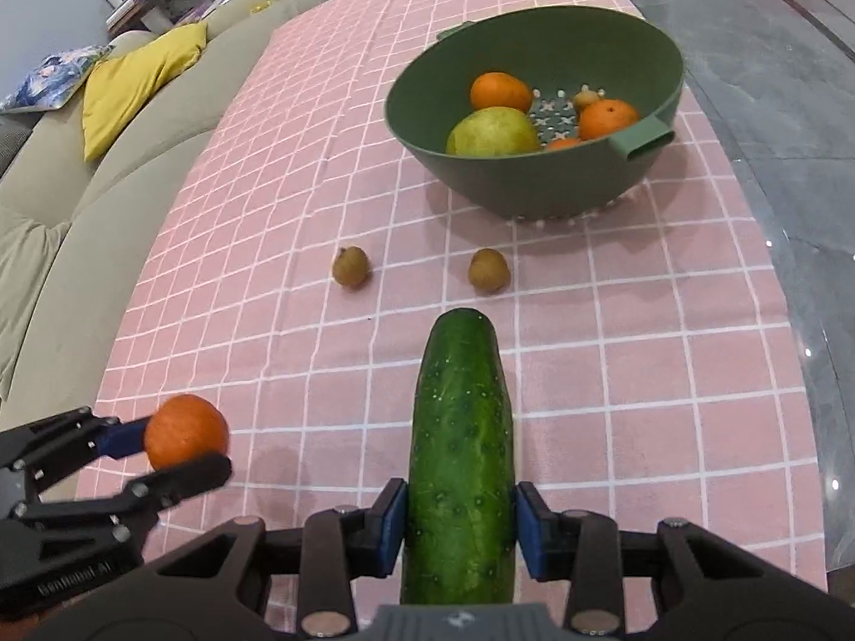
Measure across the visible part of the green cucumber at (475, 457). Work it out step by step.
Physical size ≈ 3.2 cm
Opposite edges: (410, 455), (514, 459)
Size in the image = sqrt((514 - 410)^2 + (459 - 455)^2) = 104 px
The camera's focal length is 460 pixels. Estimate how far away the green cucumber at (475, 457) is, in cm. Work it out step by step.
Depth = focal length * physical size / size in the image = 460 * 3.2 / 104 = 14.2 cm
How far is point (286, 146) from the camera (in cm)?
44.5
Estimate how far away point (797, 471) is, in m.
0.185
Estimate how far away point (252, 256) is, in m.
0.381
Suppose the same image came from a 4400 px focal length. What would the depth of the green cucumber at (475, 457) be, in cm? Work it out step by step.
Depth = focal length * physical size / size in the image = 4400 * 3.2 / 104 = 135.4 cm
